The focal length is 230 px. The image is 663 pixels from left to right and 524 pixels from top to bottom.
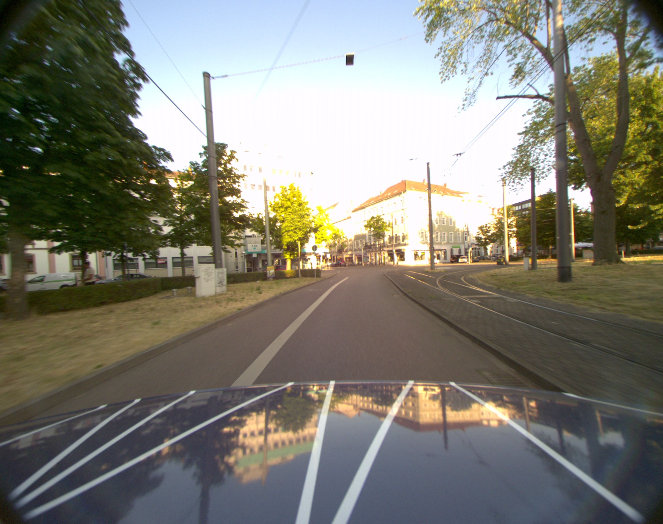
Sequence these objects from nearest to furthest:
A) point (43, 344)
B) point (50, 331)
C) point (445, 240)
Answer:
point (43, 344) → point (50, 331) → point (445, 240)

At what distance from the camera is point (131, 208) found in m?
8.01

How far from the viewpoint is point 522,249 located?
46930 millimetres

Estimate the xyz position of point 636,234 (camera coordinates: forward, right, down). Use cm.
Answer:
(3474, 4537, -450)

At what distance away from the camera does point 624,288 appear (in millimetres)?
7294

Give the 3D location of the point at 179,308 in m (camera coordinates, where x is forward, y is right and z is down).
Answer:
(7.82, -5.14, 1.48)

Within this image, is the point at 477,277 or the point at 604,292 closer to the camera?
the point at 604,292

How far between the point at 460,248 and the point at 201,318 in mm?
67522

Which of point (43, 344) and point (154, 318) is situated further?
point (154, 318)

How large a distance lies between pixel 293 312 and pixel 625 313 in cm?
871

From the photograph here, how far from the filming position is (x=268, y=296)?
10840mm

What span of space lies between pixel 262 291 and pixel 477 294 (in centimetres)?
1017

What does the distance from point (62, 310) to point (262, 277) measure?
11576 millimetres

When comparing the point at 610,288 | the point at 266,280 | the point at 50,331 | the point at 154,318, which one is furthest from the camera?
the point at 266,280

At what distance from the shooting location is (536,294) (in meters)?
8.52

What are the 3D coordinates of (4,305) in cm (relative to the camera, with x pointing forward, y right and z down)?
(674, -949, 120)

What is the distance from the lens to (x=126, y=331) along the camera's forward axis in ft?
17.8

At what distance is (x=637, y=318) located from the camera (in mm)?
5206

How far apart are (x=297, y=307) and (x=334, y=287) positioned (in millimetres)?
5913

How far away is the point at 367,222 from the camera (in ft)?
182

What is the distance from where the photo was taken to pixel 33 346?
4.62 m

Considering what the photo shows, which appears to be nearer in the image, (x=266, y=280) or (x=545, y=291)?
(x=545, y=291)

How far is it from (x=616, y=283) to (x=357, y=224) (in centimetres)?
6554
